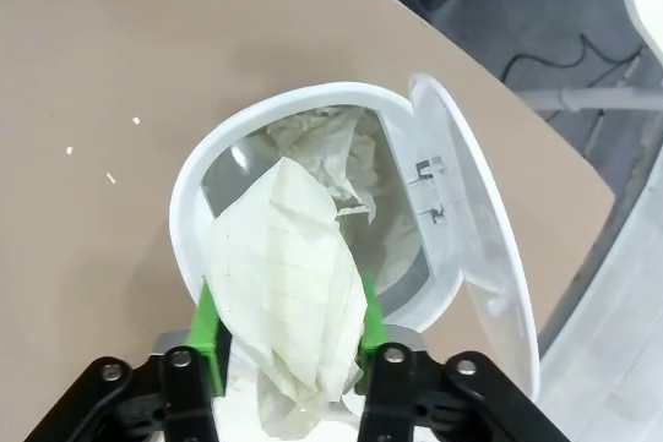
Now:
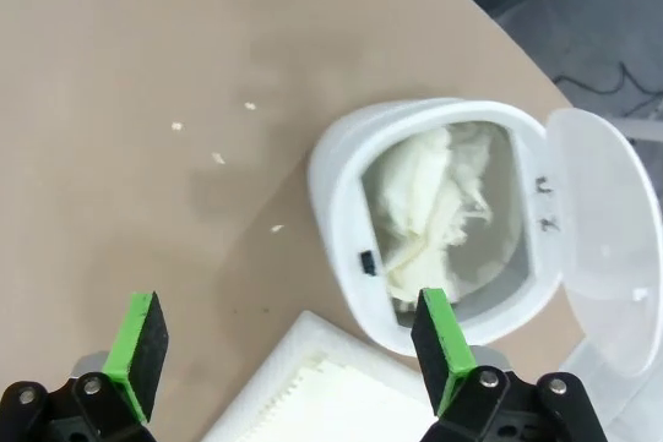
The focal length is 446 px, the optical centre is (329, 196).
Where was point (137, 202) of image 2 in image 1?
[47, 228]
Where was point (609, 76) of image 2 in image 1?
[570, 49]
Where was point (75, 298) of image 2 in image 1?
[7, 327]
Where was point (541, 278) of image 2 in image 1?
[440, 277]
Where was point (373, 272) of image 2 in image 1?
hidden
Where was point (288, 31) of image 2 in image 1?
[169, 38]
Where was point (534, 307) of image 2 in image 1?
[437, 310]
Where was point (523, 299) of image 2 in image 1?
[423, 301]
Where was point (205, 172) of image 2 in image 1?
[103, 191]
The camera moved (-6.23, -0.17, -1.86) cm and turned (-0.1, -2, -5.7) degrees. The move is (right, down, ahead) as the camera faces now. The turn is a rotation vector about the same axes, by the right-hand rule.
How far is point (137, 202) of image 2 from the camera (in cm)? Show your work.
Same point in image 1: (47, 228)
Lens distortion: too large to triangulate
Depth ≈ 32.4 cm
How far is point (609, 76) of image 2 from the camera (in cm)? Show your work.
Same point in image 1: (570, 49)
Lens distortion: too large to triangulate
Depth ≈ 127.5 cm
